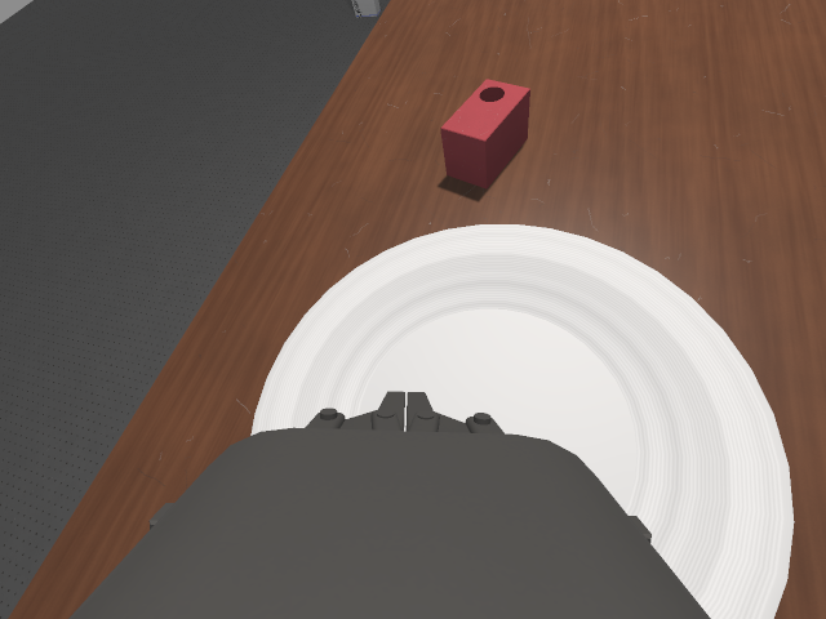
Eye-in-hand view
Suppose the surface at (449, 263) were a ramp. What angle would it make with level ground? 21 deg.
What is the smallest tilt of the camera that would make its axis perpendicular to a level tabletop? 33 deg.
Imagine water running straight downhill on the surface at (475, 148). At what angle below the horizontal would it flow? 90 deg.
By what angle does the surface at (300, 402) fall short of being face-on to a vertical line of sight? 21 deg.
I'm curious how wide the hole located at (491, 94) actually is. 0.7 inches.
